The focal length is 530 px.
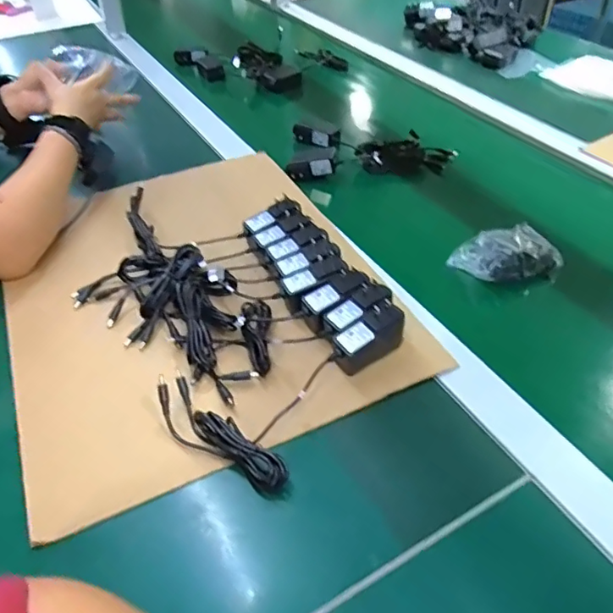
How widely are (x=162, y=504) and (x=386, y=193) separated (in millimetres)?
571

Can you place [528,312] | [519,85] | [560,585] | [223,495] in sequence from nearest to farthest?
[223,495]
[560,585]
[519,85]
[528,312]

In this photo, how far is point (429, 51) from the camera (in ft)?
3.913

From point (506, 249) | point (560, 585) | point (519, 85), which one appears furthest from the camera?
point (519, 85)

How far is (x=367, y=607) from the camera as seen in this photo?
51.8cm

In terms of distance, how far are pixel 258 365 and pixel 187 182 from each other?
36.8cm

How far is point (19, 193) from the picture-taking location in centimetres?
64.5

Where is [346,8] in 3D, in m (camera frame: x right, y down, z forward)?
(0.121, -0.896, 1.611)

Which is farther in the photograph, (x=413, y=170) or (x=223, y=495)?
(x=413, y=170)

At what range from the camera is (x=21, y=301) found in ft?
1.925

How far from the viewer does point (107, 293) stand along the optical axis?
594 millimetres

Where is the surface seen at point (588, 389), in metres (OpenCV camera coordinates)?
(0.598, 0.177, 1.132)

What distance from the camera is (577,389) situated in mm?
1140

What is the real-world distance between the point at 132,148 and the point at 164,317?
747 mm

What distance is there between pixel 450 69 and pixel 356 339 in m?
0.908

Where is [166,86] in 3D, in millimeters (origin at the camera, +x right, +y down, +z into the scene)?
(-347, -544, 1324)

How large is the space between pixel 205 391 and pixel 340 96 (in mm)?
771

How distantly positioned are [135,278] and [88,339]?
88 mm

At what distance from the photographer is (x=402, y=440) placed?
1.494 ft

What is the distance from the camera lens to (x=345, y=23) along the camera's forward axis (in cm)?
162.9

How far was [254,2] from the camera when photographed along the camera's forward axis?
6.560 ft

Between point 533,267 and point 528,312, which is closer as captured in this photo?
point 533,267

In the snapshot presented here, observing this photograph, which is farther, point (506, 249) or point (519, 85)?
point (519, 85)
